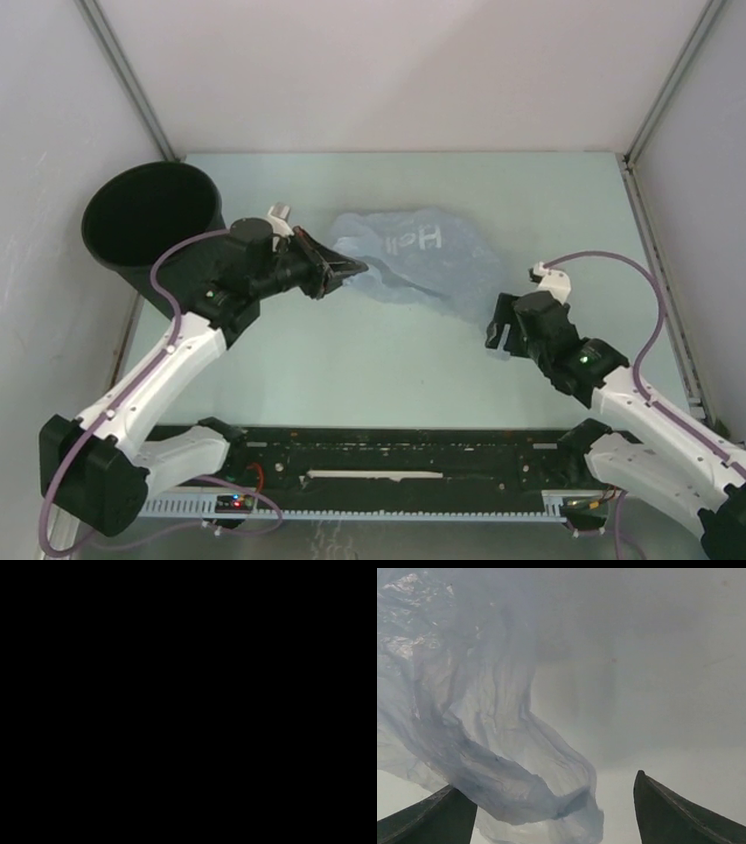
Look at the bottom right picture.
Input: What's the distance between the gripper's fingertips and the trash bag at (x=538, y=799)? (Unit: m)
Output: 0.011
